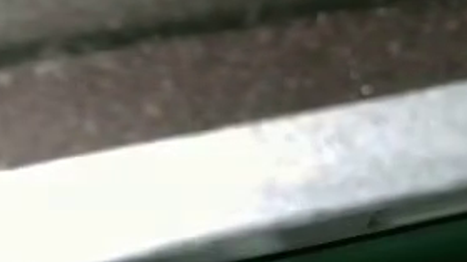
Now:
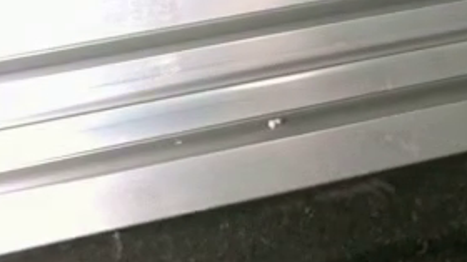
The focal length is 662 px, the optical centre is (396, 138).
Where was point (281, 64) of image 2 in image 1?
out of view
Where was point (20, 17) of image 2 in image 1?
out of view
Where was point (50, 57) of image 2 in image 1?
out of view
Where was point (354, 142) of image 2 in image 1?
hidden
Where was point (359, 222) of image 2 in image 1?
out of view
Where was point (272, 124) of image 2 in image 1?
hidden
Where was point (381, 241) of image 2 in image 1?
out of view
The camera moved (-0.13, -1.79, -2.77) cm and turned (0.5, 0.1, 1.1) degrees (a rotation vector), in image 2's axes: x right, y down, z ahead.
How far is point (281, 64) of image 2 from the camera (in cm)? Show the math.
Same point in image 1: out of view, so can't triangulate
Estimated depth ≈ 24.4 cm
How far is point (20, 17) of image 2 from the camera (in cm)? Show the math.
Same point in image 1: out of view, so can't triangulate
Estimated depth ≈ 23.6 cm
